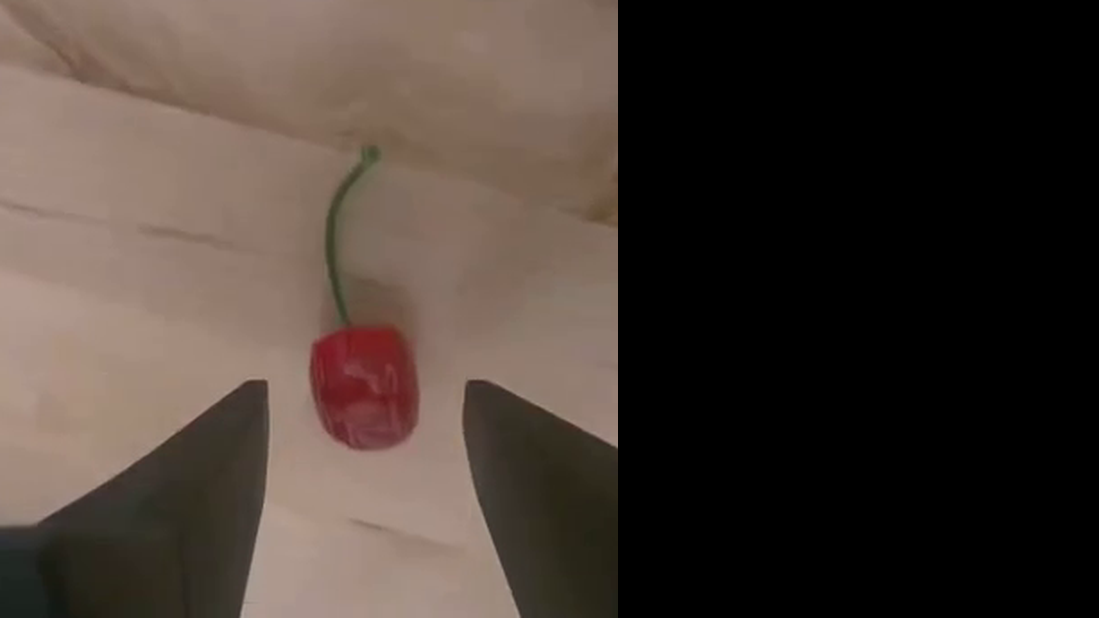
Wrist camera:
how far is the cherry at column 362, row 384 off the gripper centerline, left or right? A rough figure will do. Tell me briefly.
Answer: It comes to 2 mm left.
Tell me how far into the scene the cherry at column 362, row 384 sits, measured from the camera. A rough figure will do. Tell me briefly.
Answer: The depth is 115 mm.
